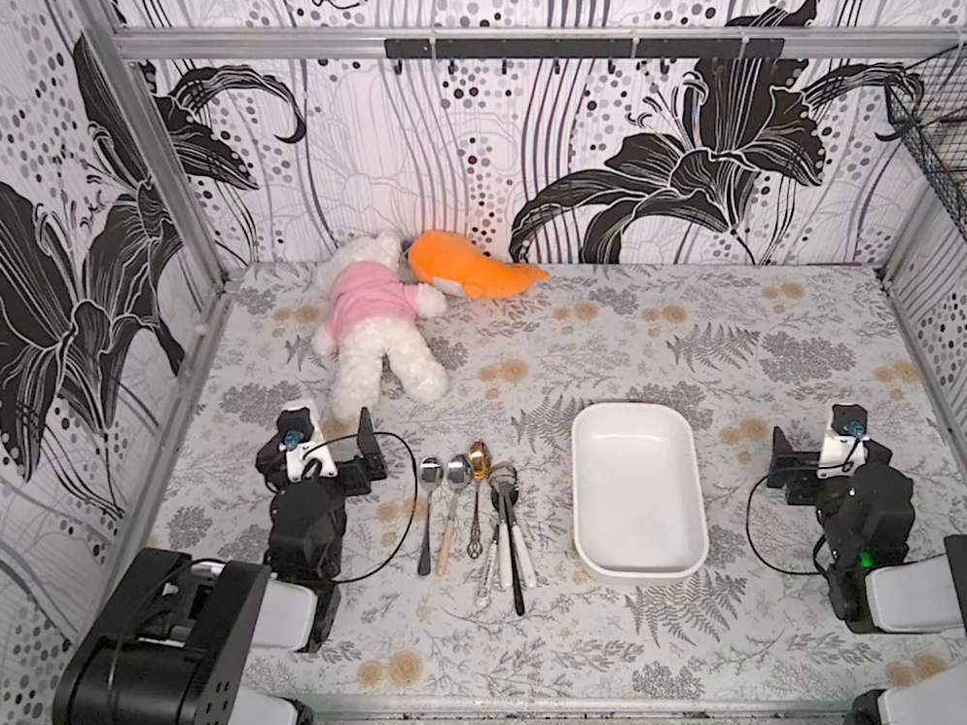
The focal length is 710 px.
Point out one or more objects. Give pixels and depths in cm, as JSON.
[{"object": "long silver spoon", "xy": [433, 470], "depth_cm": 97.8}, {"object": "black spoon", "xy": [511, 566], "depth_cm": 90.0}, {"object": "wooden handled silver spoon", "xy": [459, 469], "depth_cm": 97.4}, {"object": "white rectangular storage box", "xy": [637, 508], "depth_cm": 94.4}, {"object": "iridescent gold spoon", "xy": [479, 459], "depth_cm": 98.9}, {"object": "white plush bear pink shirt", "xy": [372, 316], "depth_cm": 104.9}]
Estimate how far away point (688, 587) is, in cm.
88.9
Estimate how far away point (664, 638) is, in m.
0.849
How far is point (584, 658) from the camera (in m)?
0.837
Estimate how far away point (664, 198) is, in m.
1.169
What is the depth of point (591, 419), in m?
0.979
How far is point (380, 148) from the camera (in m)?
1.091
